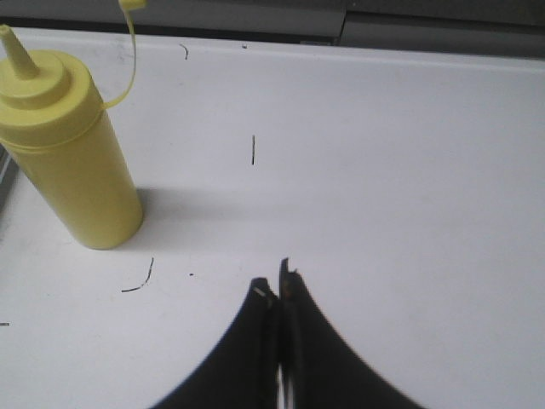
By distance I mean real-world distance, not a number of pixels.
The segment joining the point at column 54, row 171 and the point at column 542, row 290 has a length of 0.397 m.
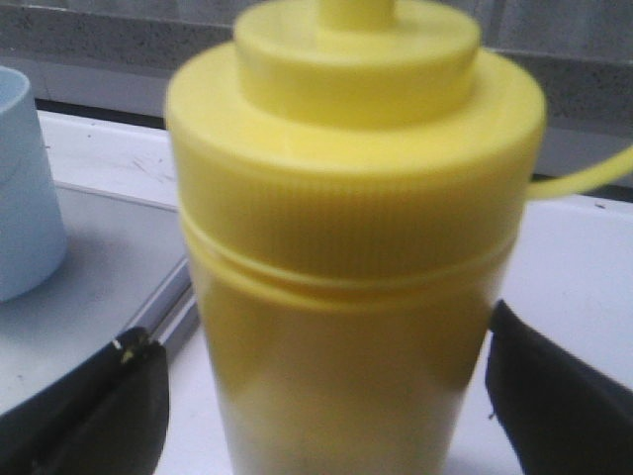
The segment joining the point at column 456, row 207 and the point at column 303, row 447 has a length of 0.060 m.
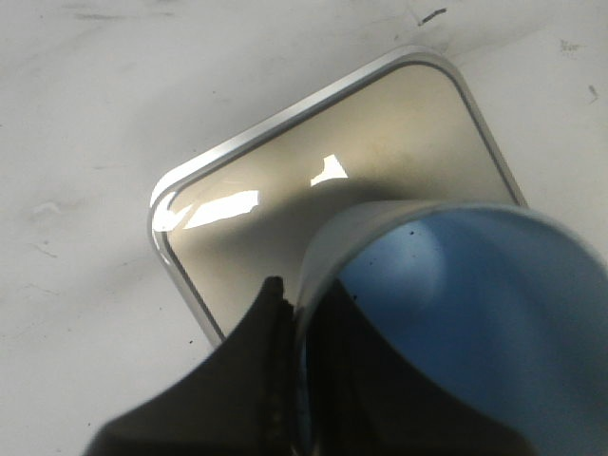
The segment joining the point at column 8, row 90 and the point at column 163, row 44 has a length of 0.074 m.
